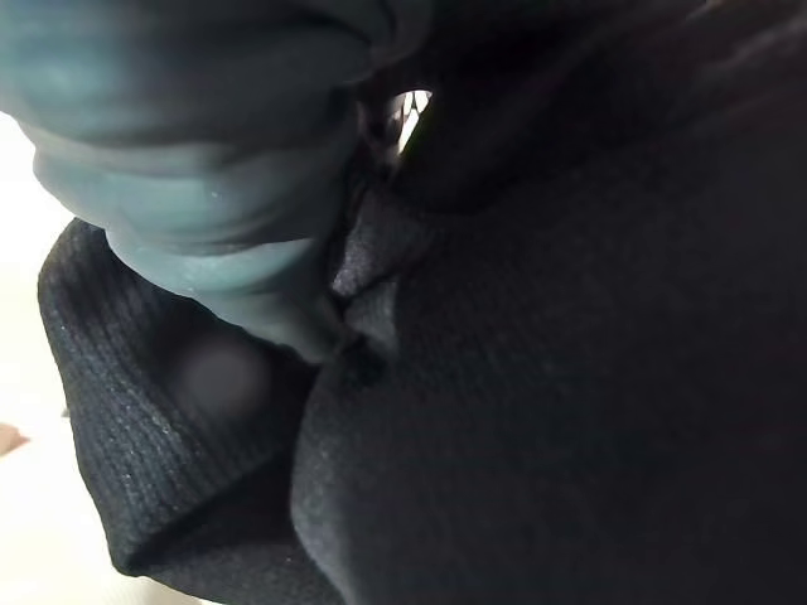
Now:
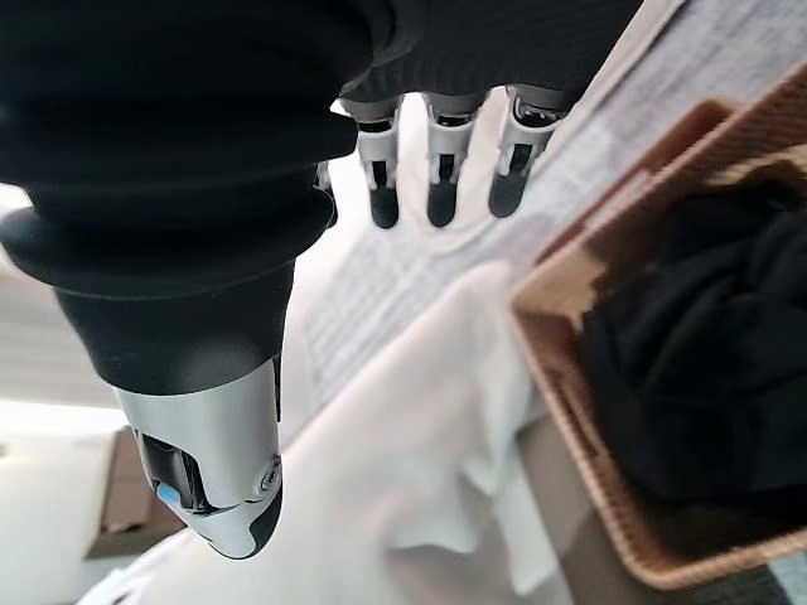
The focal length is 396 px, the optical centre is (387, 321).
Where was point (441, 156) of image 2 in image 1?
moved
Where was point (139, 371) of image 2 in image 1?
on the gripper
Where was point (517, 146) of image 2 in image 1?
moved
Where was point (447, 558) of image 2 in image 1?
out of view
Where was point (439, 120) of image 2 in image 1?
moved
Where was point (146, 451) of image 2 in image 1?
on the gripper
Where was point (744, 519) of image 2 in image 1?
out of view
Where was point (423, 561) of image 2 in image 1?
out of view
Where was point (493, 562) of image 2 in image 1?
out of view
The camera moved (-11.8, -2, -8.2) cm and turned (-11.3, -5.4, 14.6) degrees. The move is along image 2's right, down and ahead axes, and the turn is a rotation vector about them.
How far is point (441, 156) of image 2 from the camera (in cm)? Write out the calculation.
In image 1: it moved, so can't triangulate
Depth ≈ 14.9 cm
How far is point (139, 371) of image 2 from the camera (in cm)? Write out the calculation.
In image 1: it moves with the camera, so can't triangulate
Depth ≈ 6.0 cm
